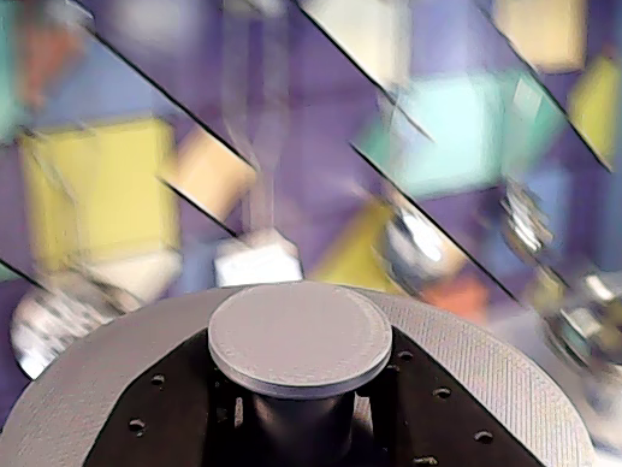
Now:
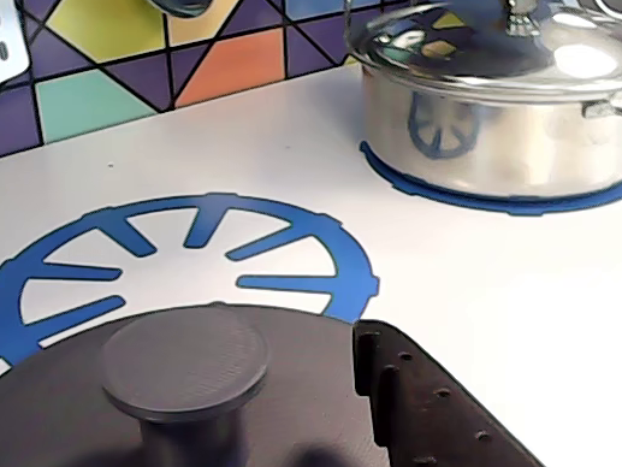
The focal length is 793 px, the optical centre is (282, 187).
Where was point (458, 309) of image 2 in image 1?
out of view
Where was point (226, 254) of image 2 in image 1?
out of view
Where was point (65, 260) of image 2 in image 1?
out of view
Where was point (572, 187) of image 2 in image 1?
out of view
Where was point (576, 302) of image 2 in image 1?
out of view
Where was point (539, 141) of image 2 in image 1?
out of view
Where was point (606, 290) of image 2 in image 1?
out of view
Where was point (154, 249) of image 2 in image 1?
out of view
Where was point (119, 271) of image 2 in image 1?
out of view
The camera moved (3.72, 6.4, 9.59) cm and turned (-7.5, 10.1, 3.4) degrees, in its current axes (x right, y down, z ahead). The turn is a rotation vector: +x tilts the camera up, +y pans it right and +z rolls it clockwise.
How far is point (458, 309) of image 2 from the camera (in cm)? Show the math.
Match in image 1: out of view, so can't triangulate
Depth ~ 18.5 cm
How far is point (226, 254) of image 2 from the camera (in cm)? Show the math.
Match in image 1: out of view, so can't triangulate
Depth ~ 21.5 cm
